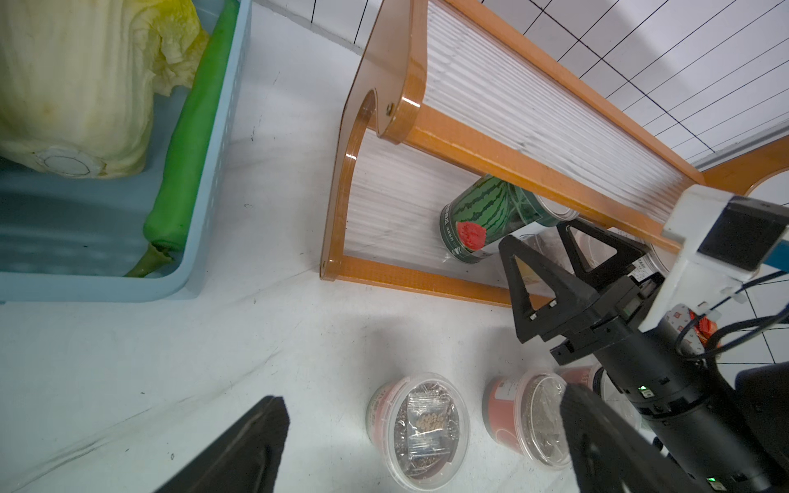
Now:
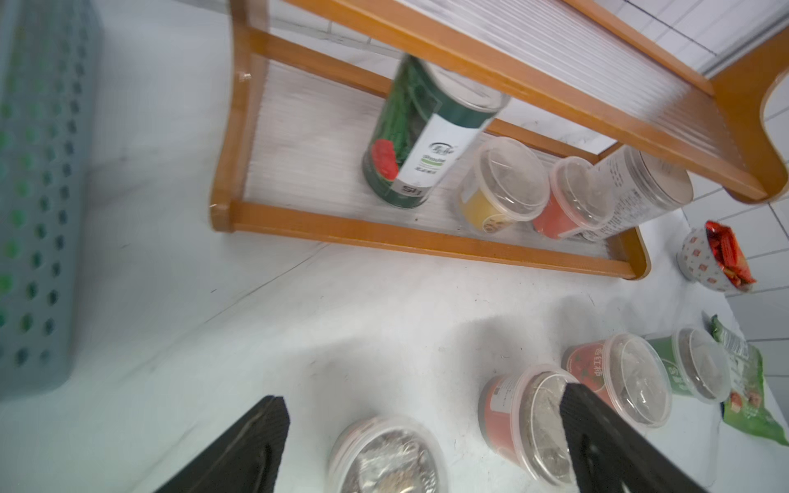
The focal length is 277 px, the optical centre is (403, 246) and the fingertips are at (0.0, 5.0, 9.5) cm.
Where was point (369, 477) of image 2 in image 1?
[413, 412]
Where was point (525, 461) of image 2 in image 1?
[522, 440]
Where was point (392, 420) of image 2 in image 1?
[432, 375]
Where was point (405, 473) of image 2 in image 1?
[438, 417]
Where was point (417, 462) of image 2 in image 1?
[446, 412]
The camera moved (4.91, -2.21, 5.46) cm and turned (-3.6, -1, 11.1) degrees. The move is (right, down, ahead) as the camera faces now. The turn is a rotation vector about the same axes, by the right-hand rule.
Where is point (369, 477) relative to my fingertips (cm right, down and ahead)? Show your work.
In image 1: (413, 412)
Lens distortion: small
With the camera's turn undone = (413, 412) rotated by (3.6, 1, -11.1) degrees = (447, 384)
Parallax in y = 384 − 477 = -93 px
Pixels from centre = 384 − 246 = 138 px
Depth = (focal length × move down − pixels from centre × move ahead) / parallax = (277 × (-2.21) − 138 × 5.46) / (-93) = (-612.17 − 753.48) / (-93) = -1365.65 / (-93) = 14.7 cm
Right of the camera ≈ -1.9 cm
Down from the camera ≈ 11.5 cm
From the fingertips = (right, down, depth) − fingertips = (-1.9, 11.5, 14.7) − (0.0, 5.0, 9.5) = (-1.9, 6.5, 5.2) cm
Between the fingers? no
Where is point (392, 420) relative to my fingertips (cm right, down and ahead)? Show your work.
In image 1: (432, 375)
Lens distortion: small
With the camera's turn undone = (432, 375) rotated by (3.6, 1, -11.1) degrees = (458, 347)
Parallax in y = 347 − 420 = -73 px
Pixels from centre = 347 − 246 = 101 px
Depth = (focal length × move down − pixels from centre × move ahead) / parallax = (277 × (-2.21) − 101 × 5.46) / (-73) = (-612.17 − 551.46) / (-73) = -1163.63 / (-73) = 15.9 cm
Right of the camera ≈ -0.7 cm
Down from the camera ≈ 9.4 cm
From the fingertips = (right, down, depth) − fingertips = (-0.7, 9.4, 15.9) − (0.0, 5.0, 9.5) = (-0.7, 4.4, 6.4) cm
Between the fingers? no
